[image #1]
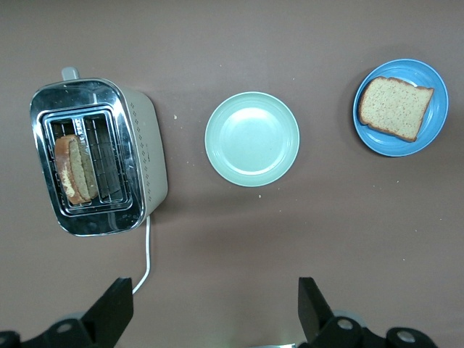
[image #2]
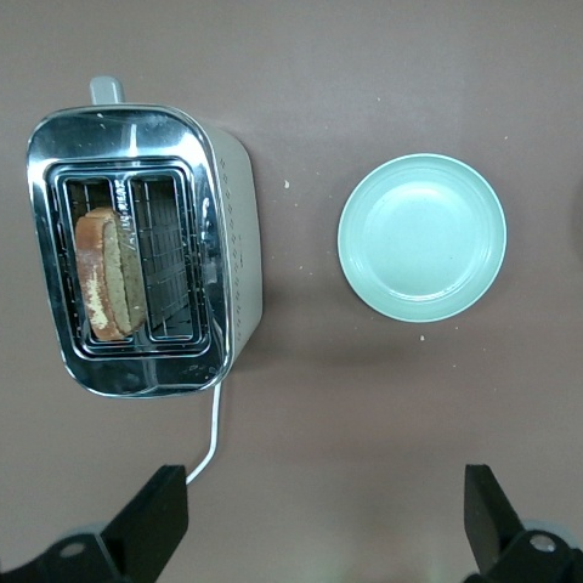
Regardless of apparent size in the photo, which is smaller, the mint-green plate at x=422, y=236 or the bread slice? The bread slice
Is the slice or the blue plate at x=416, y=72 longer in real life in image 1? The blue plate
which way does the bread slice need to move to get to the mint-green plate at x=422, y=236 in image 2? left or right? Right
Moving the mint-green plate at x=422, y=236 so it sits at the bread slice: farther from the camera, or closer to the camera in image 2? Closer
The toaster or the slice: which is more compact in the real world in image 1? The slice
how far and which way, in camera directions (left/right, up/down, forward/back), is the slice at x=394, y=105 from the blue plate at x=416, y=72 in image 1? 1.9 inches to the left, 2.7 inches down, 0.1 inches back
